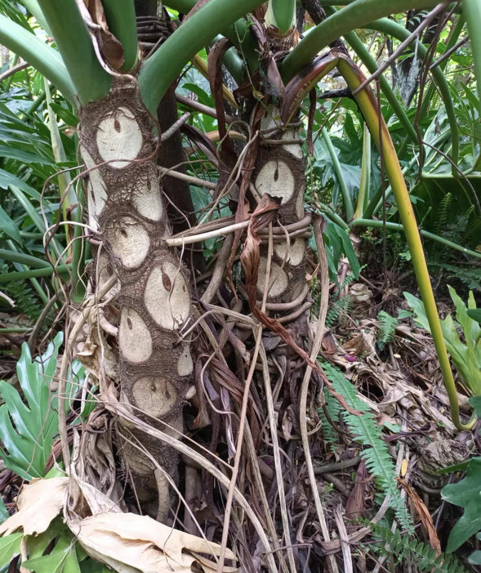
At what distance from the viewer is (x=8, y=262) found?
141 cm

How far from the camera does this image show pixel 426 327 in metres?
0.91

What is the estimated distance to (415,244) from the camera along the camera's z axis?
0.50 meters

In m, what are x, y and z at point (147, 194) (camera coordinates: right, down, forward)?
(-0.11, -0.11, 0.47)

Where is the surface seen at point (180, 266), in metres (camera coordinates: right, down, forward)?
(-0.07, -0.02, 0.50)

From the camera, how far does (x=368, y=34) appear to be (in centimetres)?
279

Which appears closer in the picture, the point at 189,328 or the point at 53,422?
the point at 189,328

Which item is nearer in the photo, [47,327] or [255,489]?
[255,489]

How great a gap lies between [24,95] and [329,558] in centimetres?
165

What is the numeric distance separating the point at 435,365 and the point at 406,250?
1.65 ft

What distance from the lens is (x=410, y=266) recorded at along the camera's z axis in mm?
1450

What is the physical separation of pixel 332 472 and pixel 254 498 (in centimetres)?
24

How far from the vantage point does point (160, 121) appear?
56cm

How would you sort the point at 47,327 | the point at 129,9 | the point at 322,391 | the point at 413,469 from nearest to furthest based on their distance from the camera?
the point at 129,9
the point at 322,391
the point at 413,469
the point at 47,327

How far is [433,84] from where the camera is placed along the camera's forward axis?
0.83 m

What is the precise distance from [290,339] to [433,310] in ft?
0.61

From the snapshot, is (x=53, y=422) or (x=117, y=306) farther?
(x=53, y=422)

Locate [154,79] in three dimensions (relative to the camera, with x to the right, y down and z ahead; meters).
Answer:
(-0.09, -0.23, 0.44)

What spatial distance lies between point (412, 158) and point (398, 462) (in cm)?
124

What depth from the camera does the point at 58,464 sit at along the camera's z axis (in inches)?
23.7

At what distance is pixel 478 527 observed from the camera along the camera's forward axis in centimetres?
58

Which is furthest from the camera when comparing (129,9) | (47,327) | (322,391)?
(47,327)

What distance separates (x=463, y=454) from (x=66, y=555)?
0.73 meters
